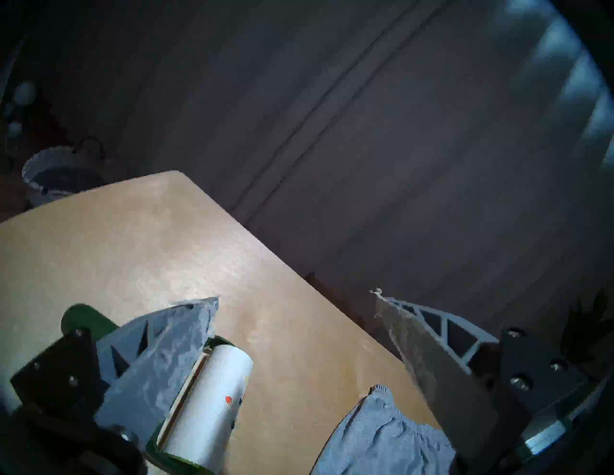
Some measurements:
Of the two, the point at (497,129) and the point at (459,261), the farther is the point at (459,261).
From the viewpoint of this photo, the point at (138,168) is 1.087 m away.
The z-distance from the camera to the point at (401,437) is 0.294 m.
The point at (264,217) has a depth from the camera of 1.097 m.
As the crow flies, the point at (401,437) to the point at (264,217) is 0.951 m.
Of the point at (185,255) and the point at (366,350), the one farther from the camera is the point at (366,350).
